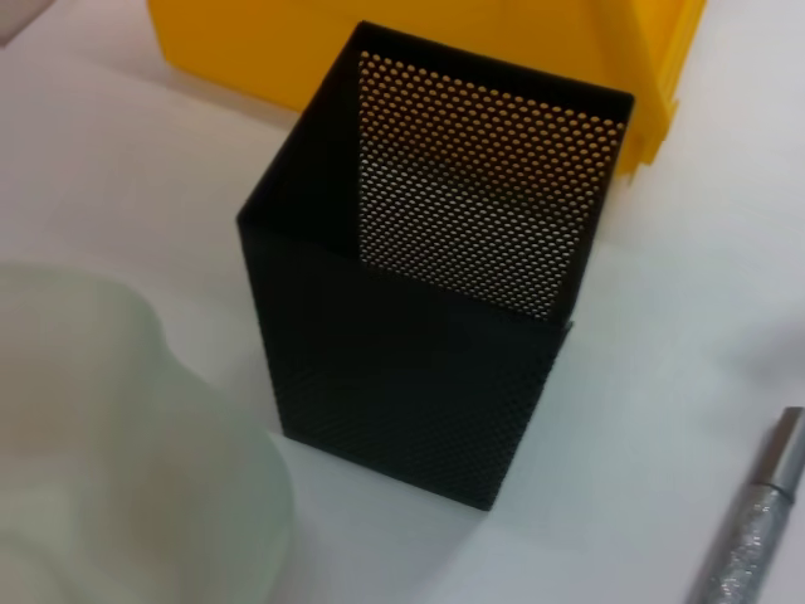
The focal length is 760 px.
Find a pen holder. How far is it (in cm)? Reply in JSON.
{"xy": [428, 326], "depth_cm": 16.3}
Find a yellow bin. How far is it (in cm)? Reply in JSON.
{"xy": [271, 44], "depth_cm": 29.8}
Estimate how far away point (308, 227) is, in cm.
19.8
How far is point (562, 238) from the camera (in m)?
0.23
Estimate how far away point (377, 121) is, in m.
0.21
